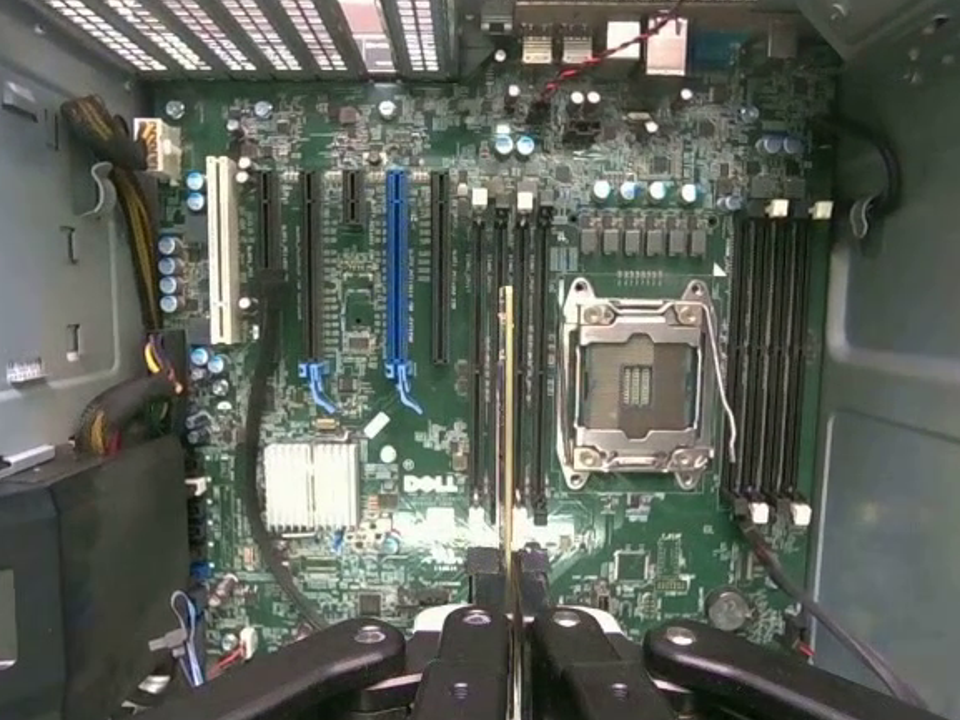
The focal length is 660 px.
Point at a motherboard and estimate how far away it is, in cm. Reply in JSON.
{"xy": [524, 363], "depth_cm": 31.8}
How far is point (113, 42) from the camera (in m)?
0.260
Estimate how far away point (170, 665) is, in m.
0.293
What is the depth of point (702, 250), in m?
0.309
